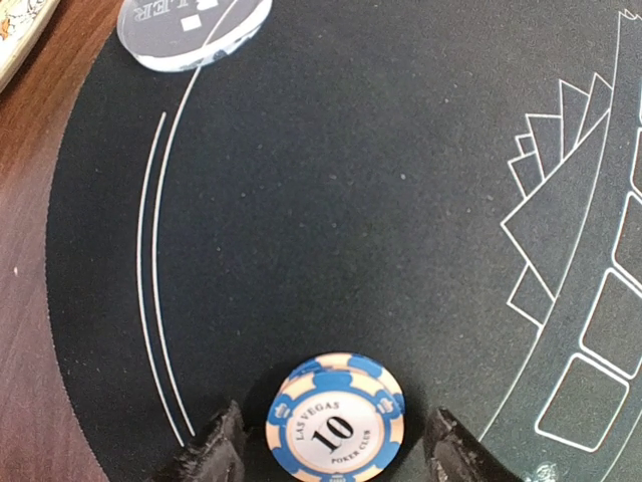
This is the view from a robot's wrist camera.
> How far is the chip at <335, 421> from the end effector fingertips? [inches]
0.4 in
